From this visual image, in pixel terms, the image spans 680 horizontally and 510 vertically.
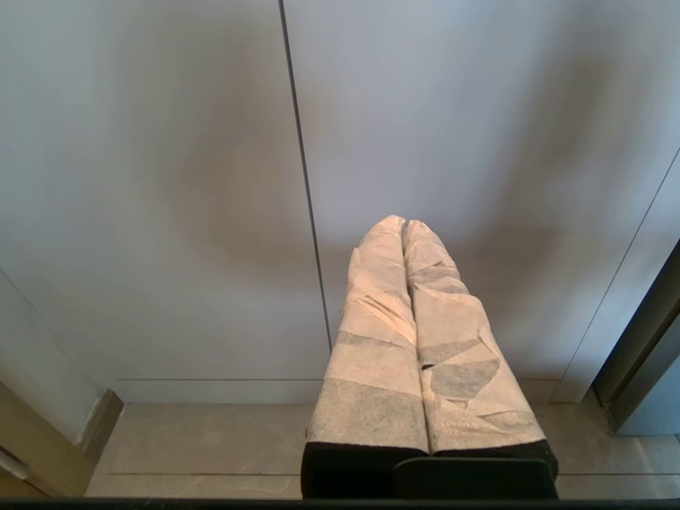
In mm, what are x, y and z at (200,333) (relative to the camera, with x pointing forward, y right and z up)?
(813, -242, -136)

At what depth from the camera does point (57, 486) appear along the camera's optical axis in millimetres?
799

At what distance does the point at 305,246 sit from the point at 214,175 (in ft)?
0.53

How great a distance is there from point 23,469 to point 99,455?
211 mm

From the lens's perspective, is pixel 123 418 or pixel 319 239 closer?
pixel 319 239

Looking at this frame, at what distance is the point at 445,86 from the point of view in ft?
1.62

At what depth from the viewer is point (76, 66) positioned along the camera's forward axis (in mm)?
487

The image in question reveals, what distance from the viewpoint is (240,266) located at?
2.285ft

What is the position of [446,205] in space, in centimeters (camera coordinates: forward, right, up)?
(60.9, 14.1, 6.6)

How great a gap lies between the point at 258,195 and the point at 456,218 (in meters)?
0.27

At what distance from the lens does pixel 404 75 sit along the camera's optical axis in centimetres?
48.8

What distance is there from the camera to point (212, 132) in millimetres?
540

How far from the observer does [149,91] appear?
50.6 centimetres

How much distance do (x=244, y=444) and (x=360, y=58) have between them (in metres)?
0.78

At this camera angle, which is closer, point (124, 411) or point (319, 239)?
point (319, 239)

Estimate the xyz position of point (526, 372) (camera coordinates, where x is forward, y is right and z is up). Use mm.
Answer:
(891, 367, -231)

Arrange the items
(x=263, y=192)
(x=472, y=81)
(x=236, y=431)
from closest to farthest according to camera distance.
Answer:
1. (x=472, y=81)
2. (x=263, y=192)
3. (x=236, y=431)

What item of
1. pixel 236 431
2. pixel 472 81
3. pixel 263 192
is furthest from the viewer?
pixel 236 431

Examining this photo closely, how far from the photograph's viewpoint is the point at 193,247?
66.8 cm

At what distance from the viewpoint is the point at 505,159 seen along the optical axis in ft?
1.83

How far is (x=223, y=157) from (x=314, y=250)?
18.5cm

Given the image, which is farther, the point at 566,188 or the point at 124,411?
the point at 124,411

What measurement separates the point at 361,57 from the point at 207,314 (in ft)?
1.61
